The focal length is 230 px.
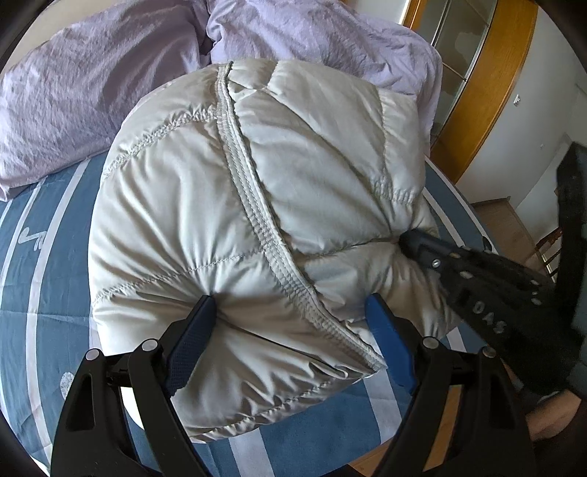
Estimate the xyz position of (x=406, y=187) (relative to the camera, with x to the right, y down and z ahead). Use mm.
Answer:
(74, -34, 133)

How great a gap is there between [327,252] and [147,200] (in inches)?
3.94

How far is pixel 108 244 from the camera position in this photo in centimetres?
9.7

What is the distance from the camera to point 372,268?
11.7 cm

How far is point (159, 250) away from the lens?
0.102 meters

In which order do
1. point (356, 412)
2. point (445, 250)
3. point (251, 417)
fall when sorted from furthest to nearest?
point (356, 412) > point (445, 250) > point (251, 417)

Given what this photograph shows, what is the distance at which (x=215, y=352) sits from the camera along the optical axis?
98 millimetres

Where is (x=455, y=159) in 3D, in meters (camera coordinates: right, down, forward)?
(1.070, -0.535, 1.150)

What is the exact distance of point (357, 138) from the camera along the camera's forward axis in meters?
0.124

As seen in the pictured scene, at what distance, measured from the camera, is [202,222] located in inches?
4.08

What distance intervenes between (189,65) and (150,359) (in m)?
0.458

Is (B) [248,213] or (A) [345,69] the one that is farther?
(A) [345,69]

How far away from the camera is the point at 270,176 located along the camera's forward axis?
11.0 centimetres

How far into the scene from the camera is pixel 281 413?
0.095 meters

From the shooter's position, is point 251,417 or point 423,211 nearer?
point 251,417

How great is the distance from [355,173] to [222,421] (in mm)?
155
